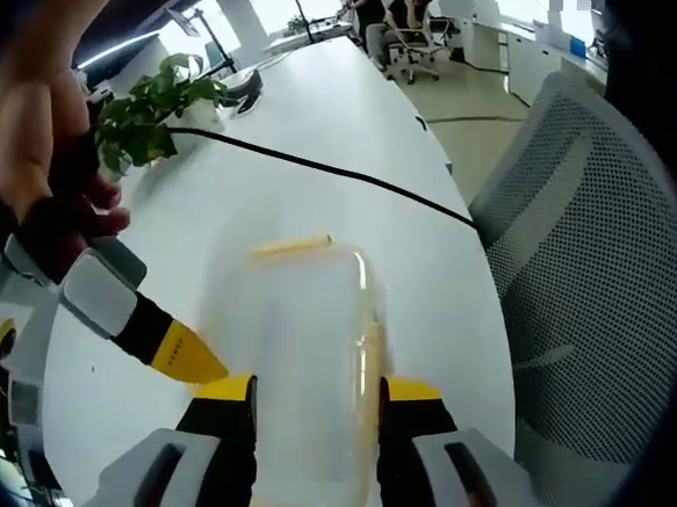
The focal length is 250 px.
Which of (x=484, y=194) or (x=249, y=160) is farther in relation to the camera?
(x=249, y=160)

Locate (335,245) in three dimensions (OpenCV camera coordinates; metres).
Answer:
(-0.004, -0.008, 0.250)

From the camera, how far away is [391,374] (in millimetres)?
171

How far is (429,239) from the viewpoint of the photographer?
227 millimetres

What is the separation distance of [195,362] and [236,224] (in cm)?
25.2

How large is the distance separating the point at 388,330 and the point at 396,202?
0.459 feet

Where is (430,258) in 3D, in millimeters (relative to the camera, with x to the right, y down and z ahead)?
(85, 4, 217)

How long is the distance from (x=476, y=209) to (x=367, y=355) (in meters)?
0.184

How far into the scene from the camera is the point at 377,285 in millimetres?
215

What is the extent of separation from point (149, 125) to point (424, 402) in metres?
0.672

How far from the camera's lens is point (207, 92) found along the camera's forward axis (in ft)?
1.484

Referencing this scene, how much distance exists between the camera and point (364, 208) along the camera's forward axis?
267mm

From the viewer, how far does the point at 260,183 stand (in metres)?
0.345

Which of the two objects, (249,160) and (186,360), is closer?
(186,360)

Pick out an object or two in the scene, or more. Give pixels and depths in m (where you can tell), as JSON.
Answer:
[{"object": "black cable", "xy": [346, 174]}, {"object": "white table", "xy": [253, 192], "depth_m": 0.339}, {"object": "potted plant", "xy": [149, 110], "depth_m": 0.373}, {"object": "grey mesh chair", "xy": [590, 284]}, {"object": "clear plastic container", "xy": [305, 366]}]

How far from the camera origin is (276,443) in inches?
6.07

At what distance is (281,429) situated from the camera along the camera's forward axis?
161 millimetres

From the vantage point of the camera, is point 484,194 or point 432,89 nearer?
point 484,194
